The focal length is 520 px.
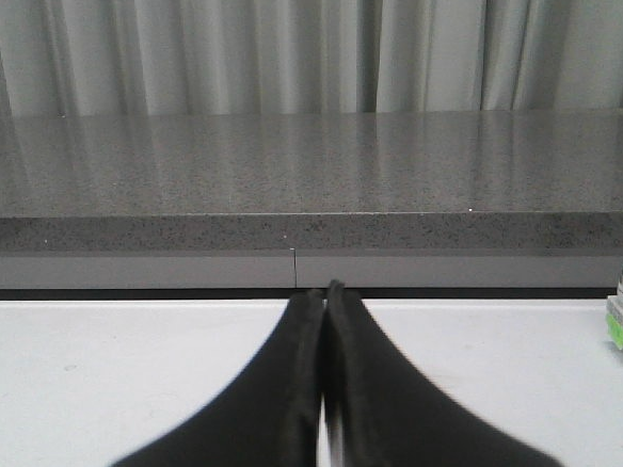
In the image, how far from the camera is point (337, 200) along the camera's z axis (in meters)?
0.552

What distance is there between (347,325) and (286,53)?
1.074m

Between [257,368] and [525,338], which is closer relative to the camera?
[257,368]

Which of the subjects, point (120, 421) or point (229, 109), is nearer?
point (120, 421)

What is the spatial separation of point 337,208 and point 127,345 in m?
0.235

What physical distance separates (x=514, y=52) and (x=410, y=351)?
2.714 ft

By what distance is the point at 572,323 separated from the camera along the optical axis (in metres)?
0.492

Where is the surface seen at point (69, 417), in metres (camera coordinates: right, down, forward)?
(-0.180, 0.137, 0.405)

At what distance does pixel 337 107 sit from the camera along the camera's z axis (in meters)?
1.153

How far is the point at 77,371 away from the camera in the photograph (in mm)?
456

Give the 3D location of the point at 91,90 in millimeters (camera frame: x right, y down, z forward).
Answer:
(-476, -311, 1136)

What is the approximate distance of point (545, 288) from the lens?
21.16 inches

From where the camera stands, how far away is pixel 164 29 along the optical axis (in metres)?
1.099

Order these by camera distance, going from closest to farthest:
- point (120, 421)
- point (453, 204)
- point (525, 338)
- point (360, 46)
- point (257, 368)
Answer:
point (257, 368) → point (120, 421) → point (525, 338) → point (453, 204) → point (360, 46)

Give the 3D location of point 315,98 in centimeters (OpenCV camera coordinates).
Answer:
(0.8, -30.3, 116.2)

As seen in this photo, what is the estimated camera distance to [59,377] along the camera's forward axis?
45.0cm

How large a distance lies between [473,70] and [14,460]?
1.006m

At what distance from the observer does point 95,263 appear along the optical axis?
55.9 cm

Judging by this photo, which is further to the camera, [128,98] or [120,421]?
[128,98]

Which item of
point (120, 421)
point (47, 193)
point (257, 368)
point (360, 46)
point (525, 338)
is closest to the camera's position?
point (257, 368)

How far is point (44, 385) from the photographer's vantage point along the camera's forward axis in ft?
1.449

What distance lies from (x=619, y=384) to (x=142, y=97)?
1049 mm

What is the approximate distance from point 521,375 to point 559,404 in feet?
0.126
